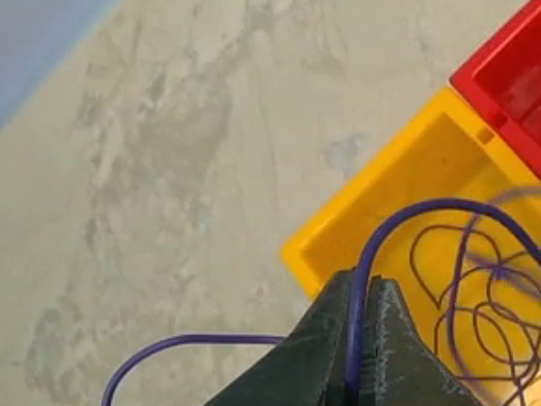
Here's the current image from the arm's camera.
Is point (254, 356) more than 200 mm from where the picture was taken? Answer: Yes.
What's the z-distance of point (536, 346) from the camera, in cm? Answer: 36.6 cm.
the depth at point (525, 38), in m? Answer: 0.332 m.
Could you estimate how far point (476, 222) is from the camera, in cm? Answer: 39.7 cm.
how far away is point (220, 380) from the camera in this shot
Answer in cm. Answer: 47.5 cm.
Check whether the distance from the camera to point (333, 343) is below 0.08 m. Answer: No.
